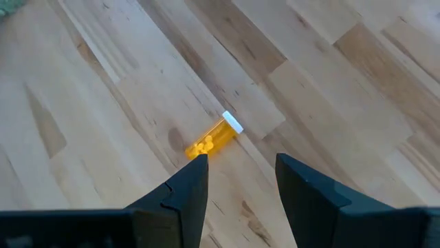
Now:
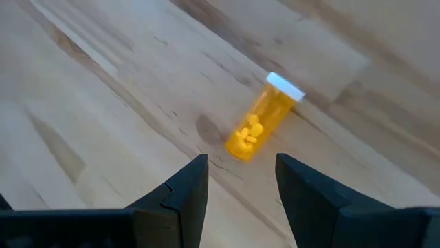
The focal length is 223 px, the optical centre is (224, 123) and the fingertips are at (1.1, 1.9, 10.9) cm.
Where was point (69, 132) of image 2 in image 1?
[61, 115]
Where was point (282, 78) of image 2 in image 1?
[232, 116]
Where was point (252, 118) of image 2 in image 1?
[207, 138]
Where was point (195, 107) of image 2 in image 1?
[171, 121]
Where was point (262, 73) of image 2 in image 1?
[221, 110]
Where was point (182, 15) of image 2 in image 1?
[179, 57]
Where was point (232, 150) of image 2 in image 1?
[189, 156]
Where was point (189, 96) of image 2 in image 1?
[169, 113]
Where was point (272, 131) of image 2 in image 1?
[218, 149]
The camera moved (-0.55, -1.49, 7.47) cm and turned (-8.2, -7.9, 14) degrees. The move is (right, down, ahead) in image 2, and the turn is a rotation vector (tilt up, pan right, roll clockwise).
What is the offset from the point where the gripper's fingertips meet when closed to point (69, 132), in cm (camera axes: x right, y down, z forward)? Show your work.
In image 1: (61, 115)
Lens distortion: small
With the camera's turn undone = (61, 115) rotated by (8.2, 7.9, -14) degrees = (102, 118)
Disparity in x = 102 − 69 = 33 px
Pixels from centre = 102 − 224 = -122 px
Depth = (focal length × move right − pixels from centre × move ahead) / disparity = (223 × (-0.55) − (-122) × 7.47) / 33 = (-122.65 − (-911.34)) / 33 = 788.69 / 33 = 23.9 cm
Right of the camera ≈ -16.9 cm
Down from the camera ≈ 0.9 cm
From the fingertips = (right, down, depth) − fingertips = (-16.9, 0.9, 23.9) − (1.1, 1.9, 10.9) = (-18.0, -1.0, 13.0) cm
Would closing now pinch that exact spot? no
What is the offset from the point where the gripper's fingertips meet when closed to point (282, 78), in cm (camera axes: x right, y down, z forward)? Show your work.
In image 1: (232, 116)
Lens distortion: small
With the camera's turn undone = (232, 116) rotated by (8.2, 7.9, -14) degrees = (257, 78)
Disparity in x = 257 − 282 = -25 px
Pixels from centre = 257 − 224 = 33 px
Depth = (focal length × move right − pixels from centre × move ahead) / disparity = (223 × (-0.55) − 33 × 7.47) / (-25) = (-122.65 − 246.51) / (-25) = -369.16 / (-25) = 14.8 cm
Right of the camera = (x − centre x) × depth / focal length = (282 − 224) × 14.8 / 223 = 3.8 cm
Down from the camera = (y − centre y) × depth / focal length = (78 − 123) × 14.8 / 223 = -3.0 cm
From the fingertips = (right, down, depth) − fingertips = (3.8, -3.0, 14.8) − (1.1, 1.9, 10.9) = (2.7, -4.9, 3.9) cm
Would closing now pinch that exact spot? no
